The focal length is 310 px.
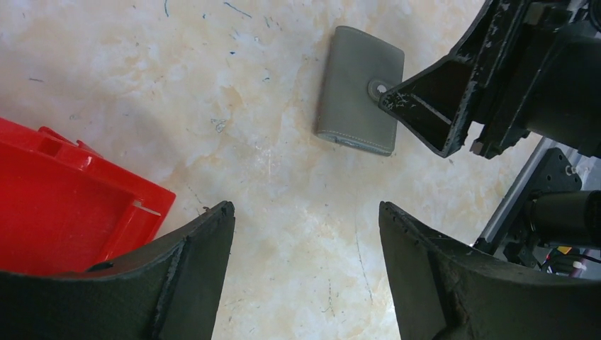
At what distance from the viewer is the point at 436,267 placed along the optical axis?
8.3cm

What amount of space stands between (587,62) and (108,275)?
0.713 feet

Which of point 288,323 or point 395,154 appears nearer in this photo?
point 288,323

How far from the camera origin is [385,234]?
13.7cm

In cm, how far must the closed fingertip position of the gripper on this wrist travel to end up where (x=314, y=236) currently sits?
11.9

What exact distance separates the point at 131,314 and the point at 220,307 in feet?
0.587

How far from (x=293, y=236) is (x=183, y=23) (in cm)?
19.1

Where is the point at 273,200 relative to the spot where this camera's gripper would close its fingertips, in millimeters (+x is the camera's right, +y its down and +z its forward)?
(-26, 5, 102)

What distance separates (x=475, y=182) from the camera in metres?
0.344

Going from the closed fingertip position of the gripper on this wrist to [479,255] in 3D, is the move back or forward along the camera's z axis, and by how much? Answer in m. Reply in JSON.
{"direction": "back", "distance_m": 0.059}

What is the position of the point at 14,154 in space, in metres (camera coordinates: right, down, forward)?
(-0.180, -0.010, 0.187)

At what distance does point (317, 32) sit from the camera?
0.930 feet

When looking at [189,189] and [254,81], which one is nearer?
[189,189]

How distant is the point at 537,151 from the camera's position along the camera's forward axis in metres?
0.389

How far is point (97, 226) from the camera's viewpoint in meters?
0.201

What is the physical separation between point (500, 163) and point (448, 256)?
1.113 feet

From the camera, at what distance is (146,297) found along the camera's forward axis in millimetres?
71

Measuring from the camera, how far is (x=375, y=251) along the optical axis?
285 mm

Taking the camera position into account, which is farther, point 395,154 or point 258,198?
point 395,154

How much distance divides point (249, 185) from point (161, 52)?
120mm

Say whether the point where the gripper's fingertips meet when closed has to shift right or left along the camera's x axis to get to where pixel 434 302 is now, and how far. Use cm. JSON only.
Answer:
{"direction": "right", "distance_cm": 3.6}

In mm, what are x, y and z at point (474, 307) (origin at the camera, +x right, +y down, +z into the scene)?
(36, 29, 64)

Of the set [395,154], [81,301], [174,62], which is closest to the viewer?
[81,301]

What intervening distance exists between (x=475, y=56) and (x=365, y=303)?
0.216 m

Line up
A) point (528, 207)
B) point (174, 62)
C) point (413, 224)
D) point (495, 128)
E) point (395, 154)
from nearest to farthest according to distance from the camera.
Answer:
1. point (413, 224)
2. point (495, 128)
3. point (174, 62)
4. point (395, 154)
5. point (528, 207)

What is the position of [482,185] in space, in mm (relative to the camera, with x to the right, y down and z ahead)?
(203, 18, 349)

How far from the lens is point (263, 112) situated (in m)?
0.255
